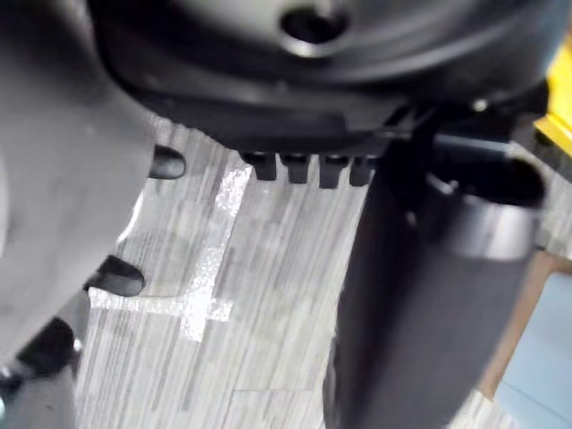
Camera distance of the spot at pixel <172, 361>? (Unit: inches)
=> 26.5in
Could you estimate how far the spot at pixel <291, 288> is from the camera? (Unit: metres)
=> 0.751m
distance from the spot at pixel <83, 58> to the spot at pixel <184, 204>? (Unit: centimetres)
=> 55.2cm
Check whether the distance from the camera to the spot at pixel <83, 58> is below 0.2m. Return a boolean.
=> True
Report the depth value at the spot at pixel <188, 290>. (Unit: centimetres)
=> 64.3cm
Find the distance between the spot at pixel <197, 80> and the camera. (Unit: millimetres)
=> 47mm
